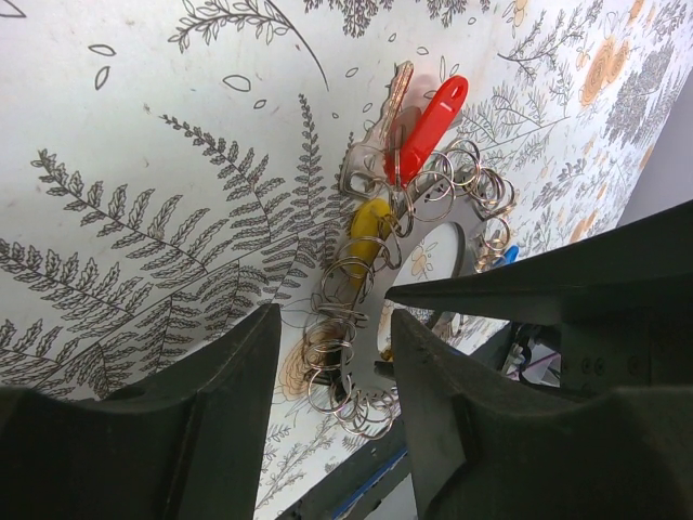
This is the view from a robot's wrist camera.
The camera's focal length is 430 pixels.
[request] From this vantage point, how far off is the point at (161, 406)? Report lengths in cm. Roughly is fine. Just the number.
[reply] 6
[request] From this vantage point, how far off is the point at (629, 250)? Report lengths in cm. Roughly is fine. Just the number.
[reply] 12
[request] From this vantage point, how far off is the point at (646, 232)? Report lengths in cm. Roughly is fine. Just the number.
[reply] 12
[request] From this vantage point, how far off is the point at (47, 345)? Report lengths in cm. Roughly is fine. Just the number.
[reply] 11
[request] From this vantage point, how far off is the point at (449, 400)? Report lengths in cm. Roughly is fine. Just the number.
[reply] 7
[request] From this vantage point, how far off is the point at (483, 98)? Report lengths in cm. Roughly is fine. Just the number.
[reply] 21
